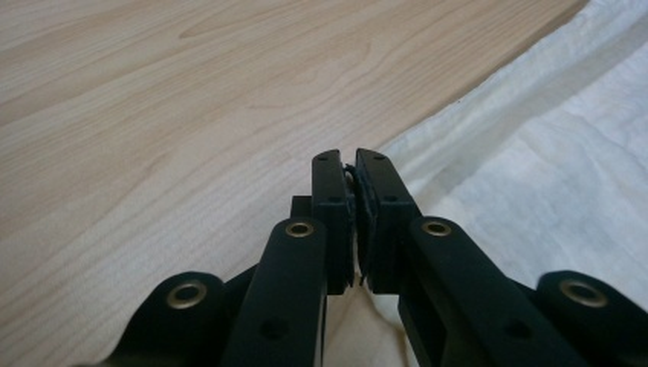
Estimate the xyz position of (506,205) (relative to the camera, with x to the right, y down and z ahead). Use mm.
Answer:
(81, 10, 146)

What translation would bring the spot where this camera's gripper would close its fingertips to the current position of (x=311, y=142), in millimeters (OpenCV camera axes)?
(-16, -21, 43)

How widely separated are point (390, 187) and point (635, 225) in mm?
135

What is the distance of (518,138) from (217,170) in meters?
0.145

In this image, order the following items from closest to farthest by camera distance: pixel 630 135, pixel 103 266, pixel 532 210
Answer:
pixel 103 266 → pixel 532 210 → pixel 630 135

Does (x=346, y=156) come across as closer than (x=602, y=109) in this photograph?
Yes

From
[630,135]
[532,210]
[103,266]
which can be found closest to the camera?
[103,266]

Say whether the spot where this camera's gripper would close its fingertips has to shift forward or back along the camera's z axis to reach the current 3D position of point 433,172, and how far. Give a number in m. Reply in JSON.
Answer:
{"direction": "forward", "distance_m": 0.037}

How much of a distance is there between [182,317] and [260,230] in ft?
0.264

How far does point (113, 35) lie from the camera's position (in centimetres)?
17.7

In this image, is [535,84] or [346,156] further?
[535,84]

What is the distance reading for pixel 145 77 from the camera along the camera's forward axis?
16.6 centimetres

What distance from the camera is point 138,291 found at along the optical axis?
0.122 meters

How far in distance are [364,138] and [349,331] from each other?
8.4cm

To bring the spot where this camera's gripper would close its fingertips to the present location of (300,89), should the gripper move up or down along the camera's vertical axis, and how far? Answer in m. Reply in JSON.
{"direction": "up", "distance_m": 0.050}

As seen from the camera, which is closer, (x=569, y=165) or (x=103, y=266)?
(x=103, y=266)

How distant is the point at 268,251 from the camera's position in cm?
6.8

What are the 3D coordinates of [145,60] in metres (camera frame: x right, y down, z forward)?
(-0.092, -0.064, 0.170)

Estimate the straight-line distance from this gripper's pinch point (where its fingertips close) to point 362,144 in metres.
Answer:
0.049

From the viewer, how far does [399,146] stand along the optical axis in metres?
0.148

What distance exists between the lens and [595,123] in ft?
0.558

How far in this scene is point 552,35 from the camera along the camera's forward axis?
18.9cm

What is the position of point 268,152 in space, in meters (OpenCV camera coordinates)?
(-0.025, -0.014, 0.151)

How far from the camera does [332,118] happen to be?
0.529 feet

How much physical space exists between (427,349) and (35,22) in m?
0.240

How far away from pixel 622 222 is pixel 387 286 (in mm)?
132

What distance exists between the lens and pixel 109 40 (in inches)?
6.89
